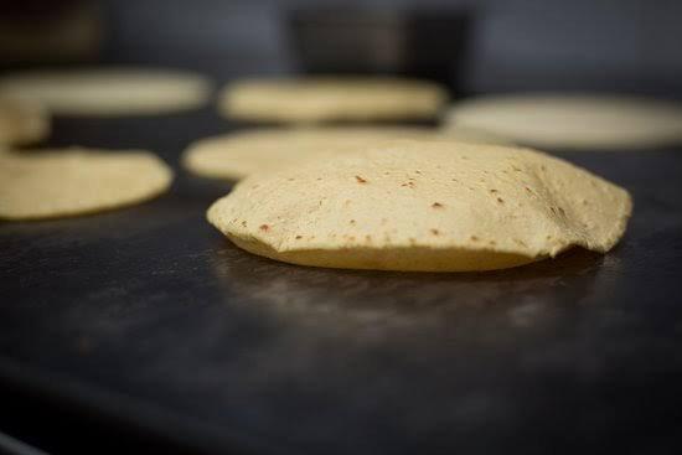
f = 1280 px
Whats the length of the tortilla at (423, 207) About 14.0 cm
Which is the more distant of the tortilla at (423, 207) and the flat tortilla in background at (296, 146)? The flat tortilla in background
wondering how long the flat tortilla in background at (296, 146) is About 14.5 cm
